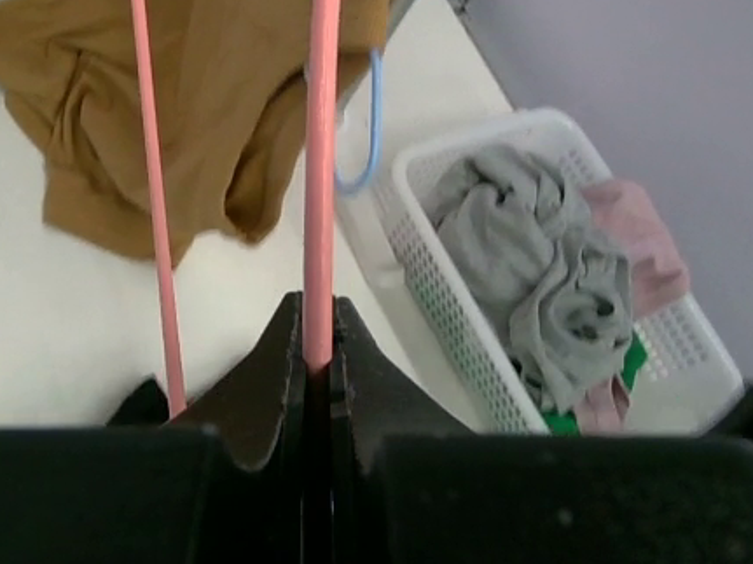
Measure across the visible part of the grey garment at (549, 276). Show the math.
Actual size ~ 23.7 cm
Edge pixels: (477, 154), (610, 378)
Size in the image = sqrt((610 - 477)**2 + (378 - 154)**2) = 261 px
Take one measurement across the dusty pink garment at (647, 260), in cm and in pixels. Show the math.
Actual size ~ 13.9 cm
Edge pixels: (612, 180), (667, 306)
Size in the image = sqrt((667 - 612)**2 + (306 - 180)**2) = 137 px
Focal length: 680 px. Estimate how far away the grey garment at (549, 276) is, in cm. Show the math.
Distance = focal length * actual size / size in the image = 680 * 23.7 / 261 = 61.7 cm
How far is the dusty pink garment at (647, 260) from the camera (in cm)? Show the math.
Distance = focal length * actual size / size in the image = 680 * 13.9 / 137 = 69.0 cm
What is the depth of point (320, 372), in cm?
9.9
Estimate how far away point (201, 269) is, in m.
0.59
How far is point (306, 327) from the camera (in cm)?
11.0
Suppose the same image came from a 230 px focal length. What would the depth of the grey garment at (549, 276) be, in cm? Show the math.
Distance = focal length * actual size / size in the image = 230 * 23.7 / 261 = 20.9 cm
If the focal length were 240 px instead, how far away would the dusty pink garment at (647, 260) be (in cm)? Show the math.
Distance = focal length * actual size / size in the image = 240 * 13.9 / 137 = 24.4 cm
